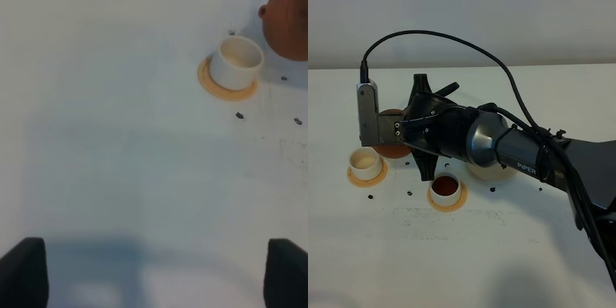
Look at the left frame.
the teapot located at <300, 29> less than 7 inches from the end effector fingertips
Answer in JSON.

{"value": false}

